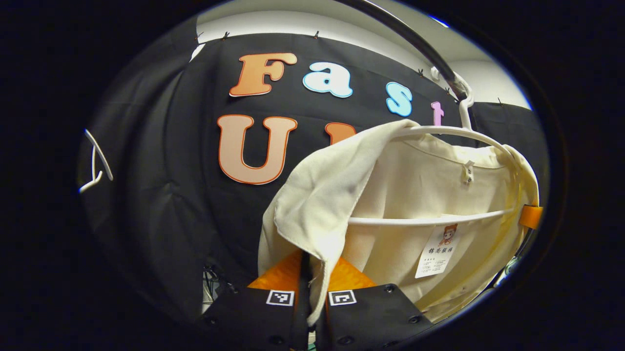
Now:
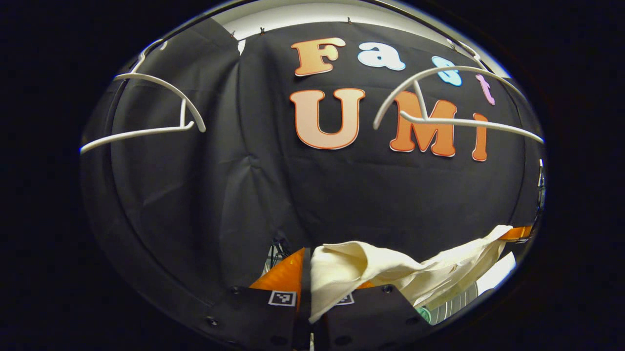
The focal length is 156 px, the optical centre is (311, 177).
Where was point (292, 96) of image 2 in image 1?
[220, 120]
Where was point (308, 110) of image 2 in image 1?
[234, 139]
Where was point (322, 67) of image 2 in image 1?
[260, 87]
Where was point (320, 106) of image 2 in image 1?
[246, 134]
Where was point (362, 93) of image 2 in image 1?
[294, 124]
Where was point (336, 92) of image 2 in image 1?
[266, 121]
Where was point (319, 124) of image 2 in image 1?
[243, 156]
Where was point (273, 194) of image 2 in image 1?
[197, 223]
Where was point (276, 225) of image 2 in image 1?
[204, 254]
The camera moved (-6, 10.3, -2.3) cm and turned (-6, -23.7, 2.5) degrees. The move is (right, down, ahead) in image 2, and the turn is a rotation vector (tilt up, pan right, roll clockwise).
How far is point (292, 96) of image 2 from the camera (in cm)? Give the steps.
In image 1: (220, 120)
Lens distortion: too large to triangulate
Depth by eye ≈ 59.3 cm
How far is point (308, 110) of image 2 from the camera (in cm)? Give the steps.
In image 1: (234, 139)
Lens distortion: too large to triangulate
Depth by eye ≈ 60.2 cm
